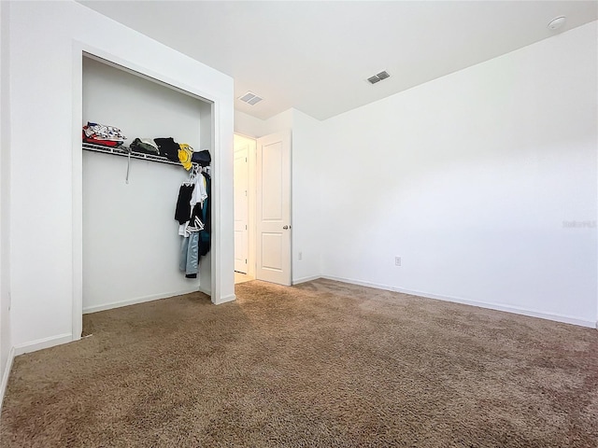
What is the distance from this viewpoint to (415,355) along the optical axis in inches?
71.2

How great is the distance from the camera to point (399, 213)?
355cm

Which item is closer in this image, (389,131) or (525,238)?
(525,238)

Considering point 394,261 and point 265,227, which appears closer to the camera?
point 394,261

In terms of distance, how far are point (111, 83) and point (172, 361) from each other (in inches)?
115

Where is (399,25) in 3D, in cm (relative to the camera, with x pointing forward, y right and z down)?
(236, 90, -177)

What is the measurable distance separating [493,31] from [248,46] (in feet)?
7.51

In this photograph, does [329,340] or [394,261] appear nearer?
[329,340]

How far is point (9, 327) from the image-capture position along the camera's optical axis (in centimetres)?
173

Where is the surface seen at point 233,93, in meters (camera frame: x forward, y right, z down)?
(3.18, -0.79, -1.57)

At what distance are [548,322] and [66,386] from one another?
368 centimetres

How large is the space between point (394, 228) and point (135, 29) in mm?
3520

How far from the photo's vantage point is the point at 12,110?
1771mm

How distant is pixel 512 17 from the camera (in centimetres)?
225

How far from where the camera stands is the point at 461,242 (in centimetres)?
303

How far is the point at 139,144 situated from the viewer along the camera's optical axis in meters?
2.80

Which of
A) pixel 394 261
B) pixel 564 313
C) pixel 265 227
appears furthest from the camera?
pixel 265 227

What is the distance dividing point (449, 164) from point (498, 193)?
601 mm

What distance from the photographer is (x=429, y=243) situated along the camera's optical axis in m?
3.28

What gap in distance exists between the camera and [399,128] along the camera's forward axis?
3.55 metres

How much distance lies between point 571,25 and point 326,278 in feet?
12.7

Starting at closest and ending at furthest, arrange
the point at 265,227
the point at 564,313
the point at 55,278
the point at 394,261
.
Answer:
the point at 55,278 → the point at 564,313 → the point at 394,261 → the point at 265,227

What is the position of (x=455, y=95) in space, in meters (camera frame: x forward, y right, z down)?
(3.08, 1.82, -1.50)
